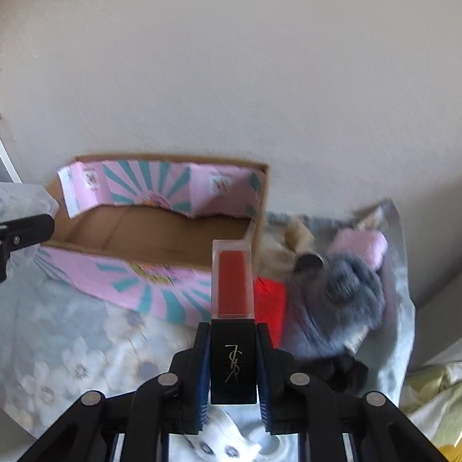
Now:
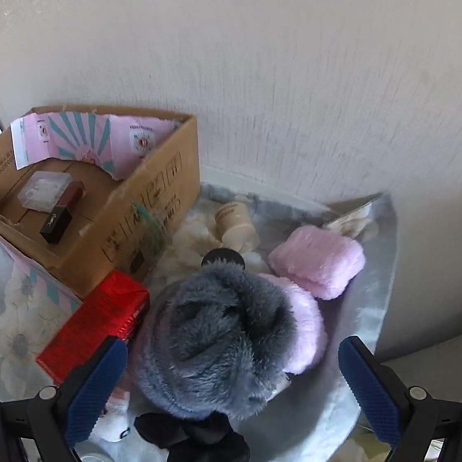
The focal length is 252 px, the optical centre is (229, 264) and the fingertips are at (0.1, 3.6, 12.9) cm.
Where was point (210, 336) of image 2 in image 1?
[356, 288]
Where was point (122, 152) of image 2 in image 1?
[202, 194]
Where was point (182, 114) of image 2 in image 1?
[256, 163]
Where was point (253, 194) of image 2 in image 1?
[303, 214]
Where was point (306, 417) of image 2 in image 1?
[388, 338]
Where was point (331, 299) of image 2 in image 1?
[377, 268]
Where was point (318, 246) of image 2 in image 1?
[360, 239]
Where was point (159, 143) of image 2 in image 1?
[237, 185]
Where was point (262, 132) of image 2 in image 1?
[305, 170]
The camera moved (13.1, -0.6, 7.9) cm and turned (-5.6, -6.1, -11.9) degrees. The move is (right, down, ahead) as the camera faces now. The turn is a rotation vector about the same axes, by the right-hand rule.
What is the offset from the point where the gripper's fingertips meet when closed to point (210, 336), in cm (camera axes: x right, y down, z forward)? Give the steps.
Same point in image 1: (356, 288)
Lens distortion: too large to triangulate
Depth: about 11.3 cm
Right of the camera = (x - centre x) * depth / focal length = (210 - 229) * 11.3 / 252 = -0.9 cm
Down from the camera = (y - centre y) * depth / focal length = (336 - 264) * 11.3 / 252 = 3.2 cm
Offset = (right, down, depth) - fingertips = (-0.9, 3.2, 11.3) - (0.1, 3.6, 12.9) = (-1.0, -0.4, -1.6) cm
Between the fingers? yes
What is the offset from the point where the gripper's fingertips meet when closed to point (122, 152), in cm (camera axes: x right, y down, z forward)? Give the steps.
Same point in image 1: (202, 194)
Lens distortion: too large to triangulate
Depth: about 23.1 cm
Right of the camera: about -11.4 cm
Down from the camera: about -12.0 cm
Offset = (right, down, depth) - fingertips = (-11.4, -12.0, 23.1) - (0.1, 3.6, 12.9) = (-11.5, -15.6, 10.2) cm
Between the fingers? no
